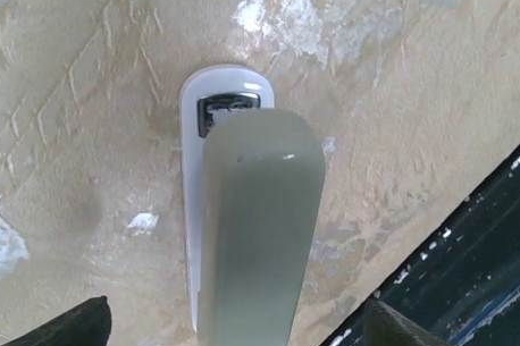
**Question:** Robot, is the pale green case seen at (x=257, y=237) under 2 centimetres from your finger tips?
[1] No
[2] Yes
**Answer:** 1

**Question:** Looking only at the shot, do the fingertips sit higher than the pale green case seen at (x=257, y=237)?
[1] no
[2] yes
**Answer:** 1

